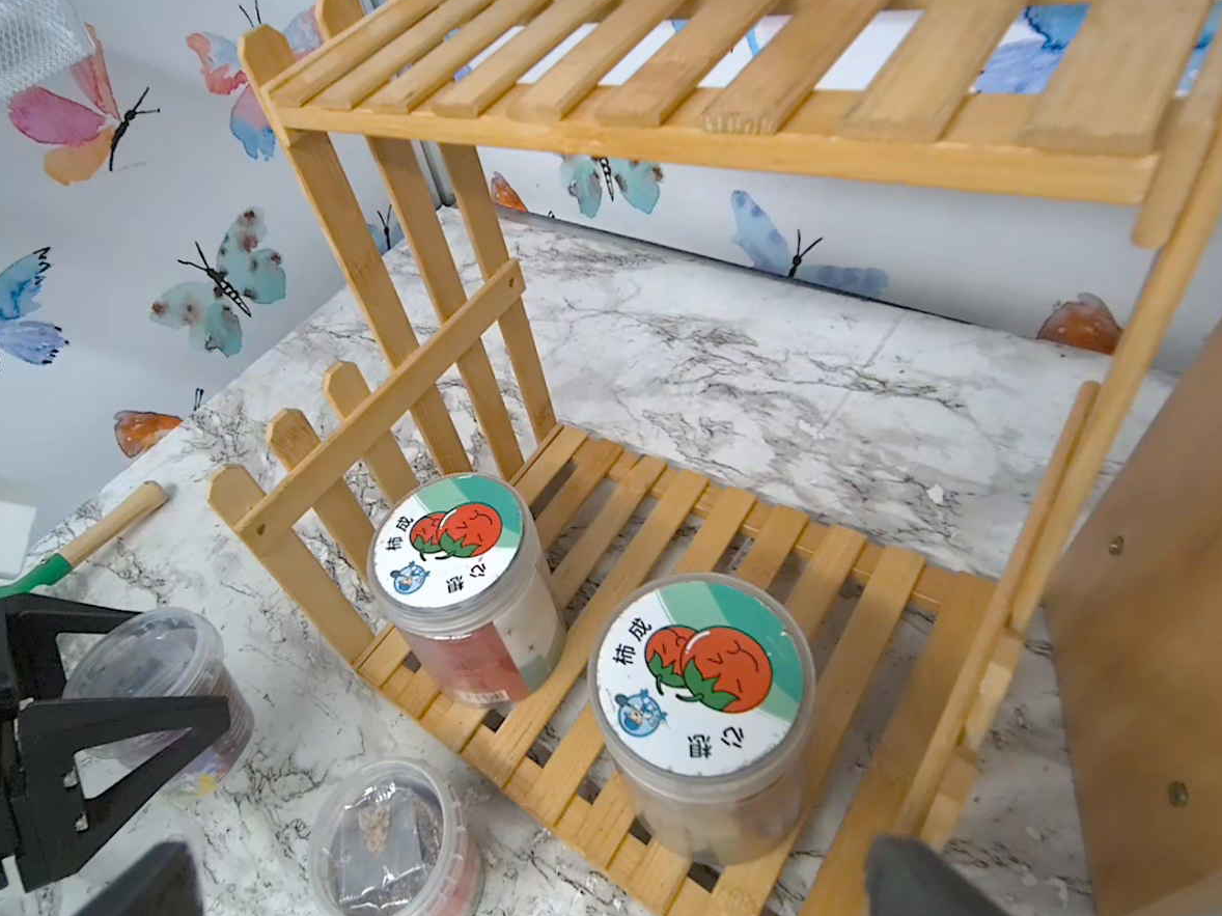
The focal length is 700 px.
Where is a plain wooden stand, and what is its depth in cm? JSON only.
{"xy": [1123, 142], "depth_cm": 11.9}
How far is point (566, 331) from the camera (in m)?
0.592
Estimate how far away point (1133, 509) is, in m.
0.279
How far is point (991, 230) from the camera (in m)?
0.455
